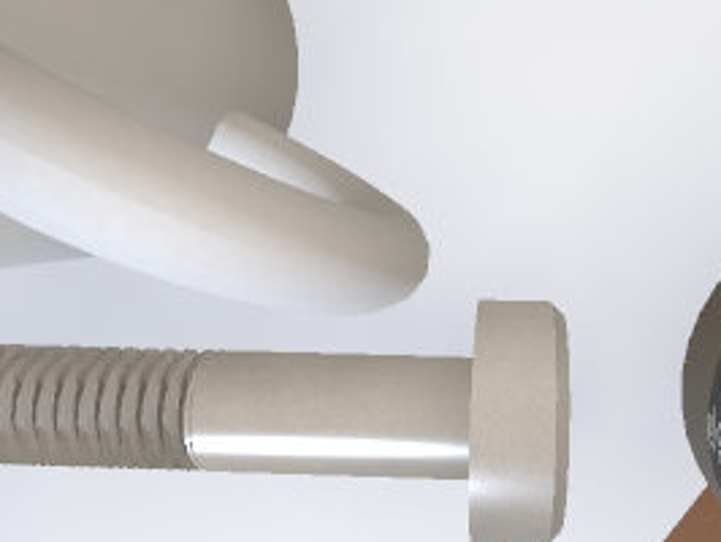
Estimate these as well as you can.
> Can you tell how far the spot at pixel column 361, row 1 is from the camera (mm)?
~127 mm.
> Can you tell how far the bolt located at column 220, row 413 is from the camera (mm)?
~109 mm.
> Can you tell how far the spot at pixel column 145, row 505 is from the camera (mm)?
~145 mm.
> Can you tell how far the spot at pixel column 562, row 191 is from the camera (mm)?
~122 mm.
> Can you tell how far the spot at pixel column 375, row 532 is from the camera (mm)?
~136 mm.
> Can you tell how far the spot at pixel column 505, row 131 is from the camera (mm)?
~123 mm.
